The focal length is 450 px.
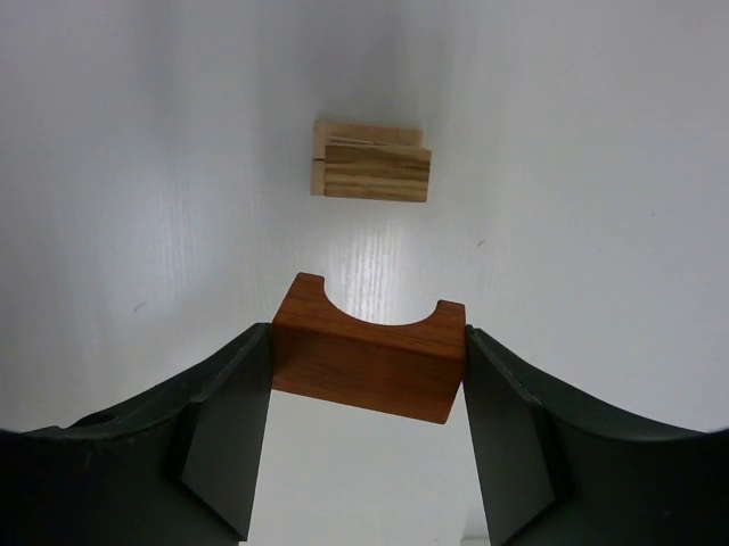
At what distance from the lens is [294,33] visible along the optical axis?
0.973ft

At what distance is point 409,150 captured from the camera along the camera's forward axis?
0.251 metres

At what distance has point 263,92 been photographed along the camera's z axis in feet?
1.007

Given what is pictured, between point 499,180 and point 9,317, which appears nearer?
point 499,180

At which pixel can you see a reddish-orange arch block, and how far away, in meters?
[370,362], 0.142 meters

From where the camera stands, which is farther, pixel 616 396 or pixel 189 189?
pixel 616 396

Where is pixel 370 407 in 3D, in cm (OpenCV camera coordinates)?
(-0.1, 4.3, 15.0)

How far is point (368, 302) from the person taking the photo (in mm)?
355

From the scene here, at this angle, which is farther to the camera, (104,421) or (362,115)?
(362,115)

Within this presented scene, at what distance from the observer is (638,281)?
1.171 ft

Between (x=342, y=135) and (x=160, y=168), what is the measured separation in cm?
13.5

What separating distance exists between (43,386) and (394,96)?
1.203ft

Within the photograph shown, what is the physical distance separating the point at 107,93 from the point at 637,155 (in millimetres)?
379

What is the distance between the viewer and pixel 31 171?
31.8 centimetres

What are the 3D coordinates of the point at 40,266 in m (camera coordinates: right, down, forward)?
(-0.255, -0.009, 0.339)

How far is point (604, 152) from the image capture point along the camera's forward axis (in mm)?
326

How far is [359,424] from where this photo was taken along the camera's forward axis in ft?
1.275

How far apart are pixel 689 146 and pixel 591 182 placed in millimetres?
75
